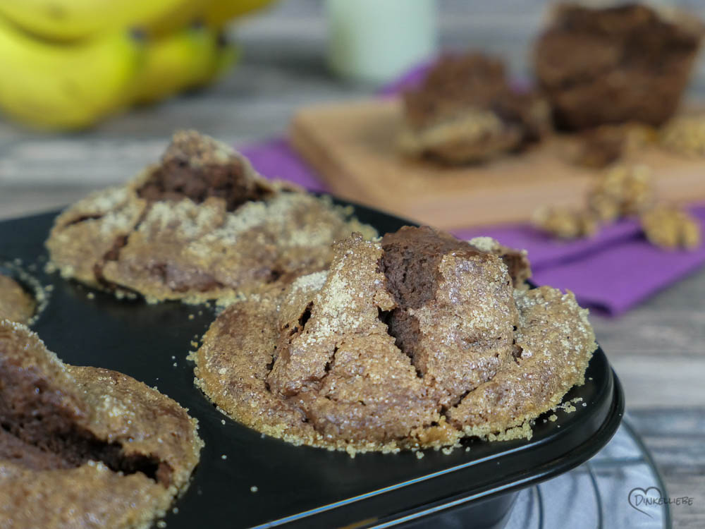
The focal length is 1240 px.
Any idea how far the point at (651, 13) is from the walnut near (565, 222) in centimeters?
=> 11.3
The point at (174, 179) is less than 27 cm from camera, true? Yes or no?
=> no
Report the depth value at the walnut near (565, 222). Report lengths in centimeters.
=> 45.6
